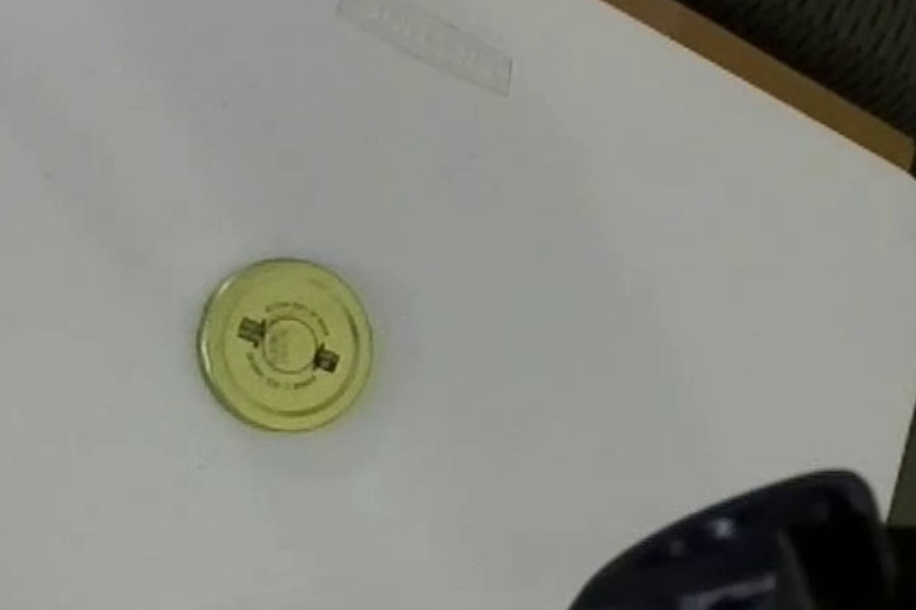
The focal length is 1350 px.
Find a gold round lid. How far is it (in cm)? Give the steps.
Pixel: (282, 341)
Opposite edges: (285, 258), (285, 432)
Size in pixels = 432 - 258 = 174 px
True size ≈ 6.6 cm
Depth = focal length · true size / size in pixels = 1350 · 6.6 / 174 = 51.2 cm
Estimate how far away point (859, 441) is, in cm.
67.9
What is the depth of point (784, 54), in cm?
75.0
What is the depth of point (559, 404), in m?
0.588
